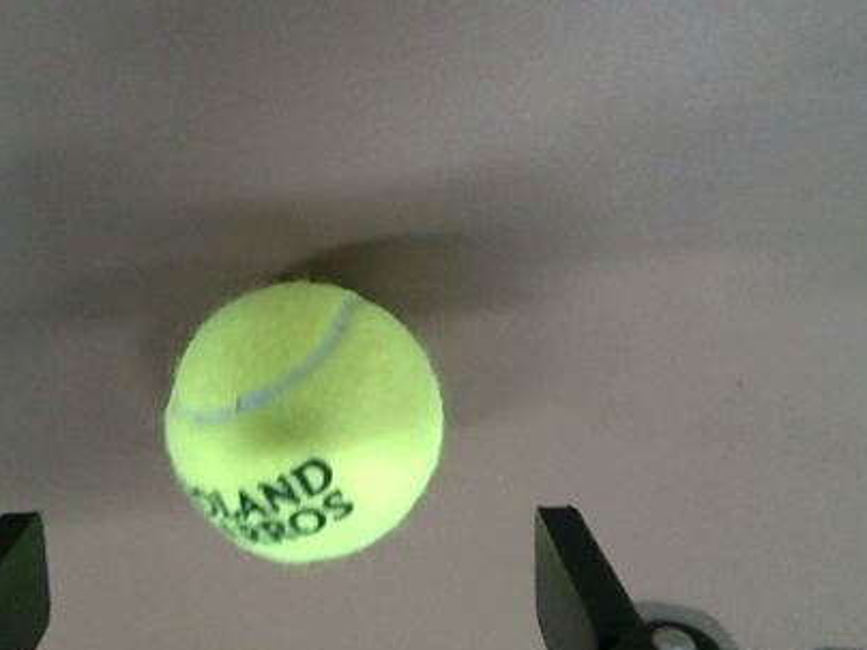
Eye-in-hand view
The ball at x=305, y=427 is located 2 cm from the end effector's fingertips.
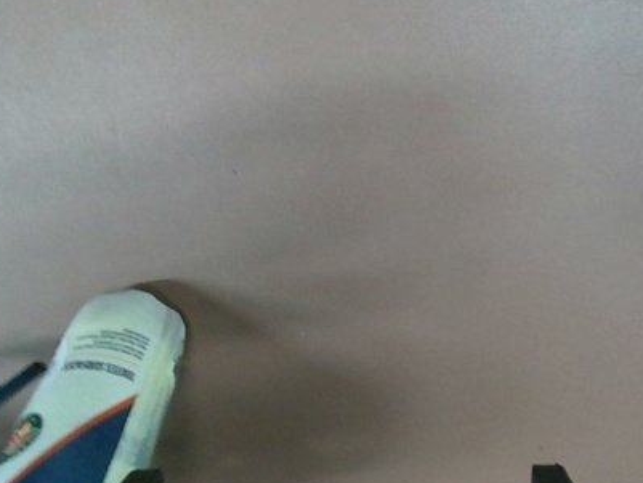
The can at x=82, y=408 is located 21 cm from the end effector's fingertips.
